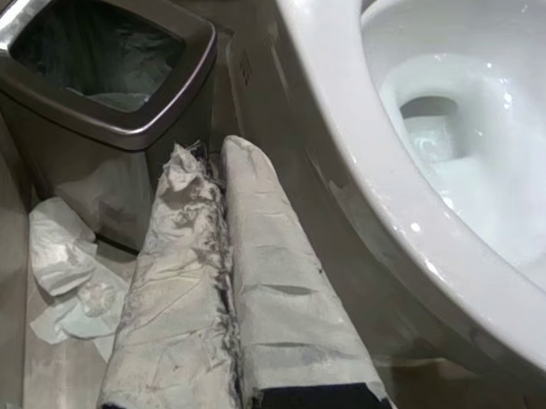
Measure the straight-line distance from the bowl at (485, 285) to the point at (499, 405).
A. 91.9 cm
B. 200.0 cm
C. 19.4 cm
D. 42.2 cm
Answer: D. 42.2 cm
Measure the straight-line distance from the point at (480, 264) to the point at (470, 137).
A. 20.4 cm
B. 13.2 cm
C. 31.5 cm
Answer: C. 31.5 cm
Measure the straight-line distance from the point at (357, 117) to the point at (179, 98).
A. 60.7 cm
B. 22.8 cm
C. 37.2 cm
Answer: B. 22.8 cm
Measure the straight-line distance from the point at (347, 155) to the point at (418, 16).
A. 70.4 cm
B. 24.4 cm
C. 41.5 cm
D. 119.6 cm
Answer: B. 24.4 cm
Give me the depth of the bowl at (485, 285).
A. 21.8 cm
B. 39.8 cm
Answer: B. 39.8 cm
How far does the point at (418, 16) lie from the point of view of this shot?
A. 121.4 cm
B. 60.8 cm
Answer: B. 60.8 cm
